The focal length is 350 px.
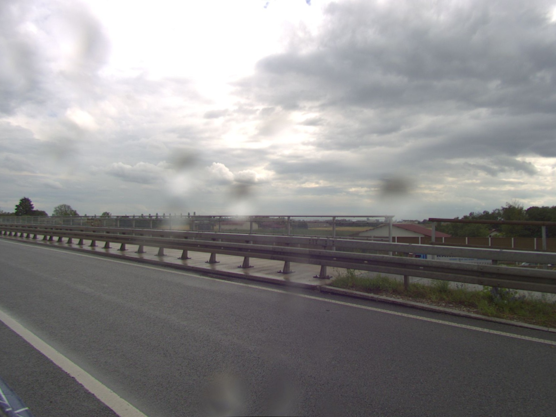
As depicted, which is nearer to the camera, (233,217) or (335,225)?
(335,225)

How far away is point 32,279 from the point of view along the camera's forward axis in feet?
25.6

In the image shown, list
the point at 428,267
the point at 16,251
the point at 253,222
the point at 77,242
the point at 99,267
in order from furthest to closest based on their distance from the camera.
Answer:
the point at 77,242 → the point at 16,251 → the point at 253,222 → the point at 99,267 → the point at 428,267

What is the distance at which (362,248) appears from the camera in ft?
22.3

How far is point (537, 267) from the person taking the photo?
4835mm

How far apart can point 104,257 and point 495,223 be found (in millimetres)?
11878

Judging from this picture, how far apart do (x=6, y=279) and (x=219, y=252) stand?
4885mm

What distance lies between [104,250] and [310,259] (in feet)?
31.9

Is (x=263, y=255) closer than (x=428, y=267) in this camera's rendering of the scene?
No

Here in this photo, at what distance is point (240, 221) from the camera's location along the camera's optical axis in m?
13.5

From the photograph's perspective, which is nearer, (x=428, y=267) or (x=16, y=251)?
(x=428, y=267)

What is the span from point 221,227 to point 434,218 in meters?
8.22

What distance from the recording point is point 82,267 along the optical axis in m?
9.67

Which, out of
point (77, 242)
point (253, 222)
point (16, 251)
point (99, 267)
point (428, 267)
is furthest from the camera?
point (77, 242)

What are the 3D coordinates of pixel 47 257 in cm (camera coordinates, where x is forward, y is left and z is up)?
(1213, 823, -170)

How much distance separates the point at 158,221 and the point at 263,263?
9584mm

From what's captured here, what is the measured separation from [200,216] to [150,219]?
4.13 m

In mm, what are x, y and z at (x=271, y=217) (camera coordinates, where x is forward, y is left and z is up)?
(12522, 254, -310)

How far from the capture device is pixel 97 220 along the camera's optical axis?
71.5 ft

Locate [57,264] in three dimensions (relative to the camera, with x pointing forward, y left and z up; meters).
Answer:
(10.34, 6.69, -1.64)

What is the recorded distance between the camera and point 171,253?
12448 mm

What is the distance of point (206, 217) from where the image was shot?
1491cm

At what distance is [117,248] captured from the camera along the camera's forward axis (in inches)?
567
